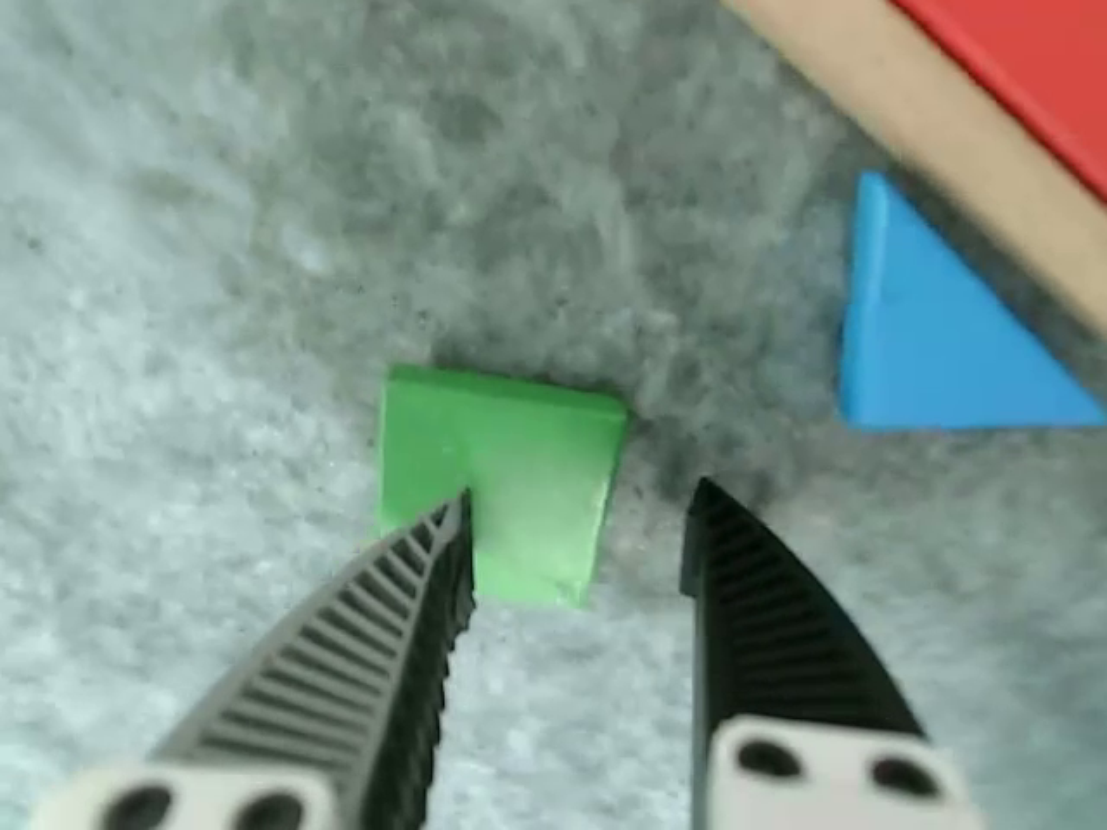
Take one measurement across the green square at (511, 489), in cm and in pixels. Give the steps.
True size: about 3.5 cm
Edges: (380, 467), (604, 506)
Apparent size = sqrt((604 - 380)^2 + (506 - 467)^2) = 227 px
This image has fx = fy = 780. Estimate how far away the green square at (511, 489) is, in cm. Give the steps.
Distance = focal length * true size / apparent size = 780 * 3.5 / 227 = 12.0 cm
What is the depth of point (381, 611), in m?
0.098
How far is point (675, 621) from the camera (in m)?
0.137
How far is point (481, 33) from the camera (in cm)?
9.9
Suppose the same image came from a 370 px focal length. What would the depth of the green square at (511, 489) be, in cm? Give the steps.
Distance = focal length * true size / apparent size = 370 * 3.5 / 227 = 5.7 cm
